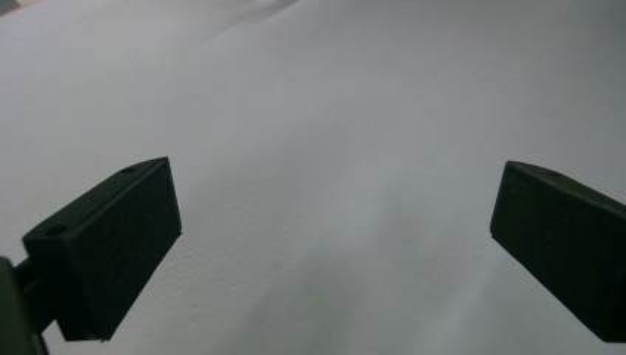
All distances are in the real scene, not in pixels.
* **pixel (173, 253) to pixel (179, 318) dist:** 31 mm
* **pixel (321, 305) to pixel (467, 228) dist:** 77 mm
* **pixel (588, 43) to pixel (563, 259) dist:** 227 mm
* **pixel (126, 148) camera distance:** 197 mm
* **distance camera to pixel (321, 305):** 137 mm
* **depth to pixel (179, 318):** 139 mm
